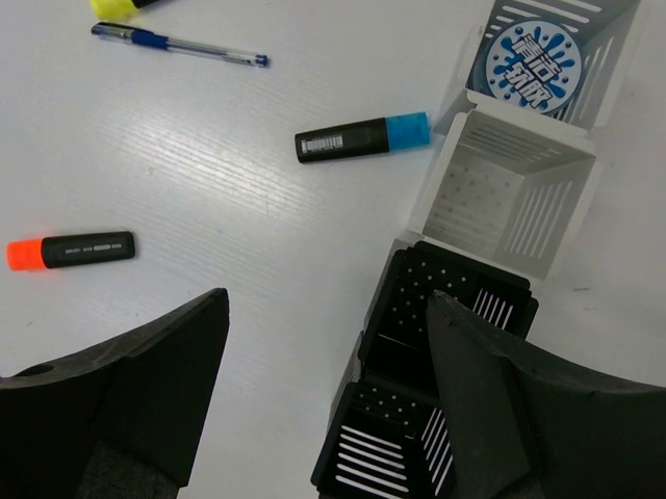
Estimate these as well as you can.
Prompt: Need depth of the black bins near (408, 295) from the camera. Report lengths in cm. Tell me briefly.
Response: The black bins near (408, 295) sits about 33.4 cm away.

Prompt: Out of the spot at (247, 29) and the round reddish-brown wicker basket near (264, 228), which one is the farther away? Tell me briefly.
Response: This photo doesn't show any round reddish-brown wicker basket.

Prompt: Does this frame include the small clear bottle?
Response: Nope

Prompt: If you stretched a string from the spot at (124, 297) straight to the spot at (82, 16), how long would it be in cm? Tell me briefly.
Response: roughly 24.1 cm

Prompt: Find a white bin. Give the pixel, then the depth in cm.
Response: (609, 73), 22.5 cm

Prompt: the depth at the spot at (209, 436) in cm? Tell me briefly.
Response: That's 35.5 cm.

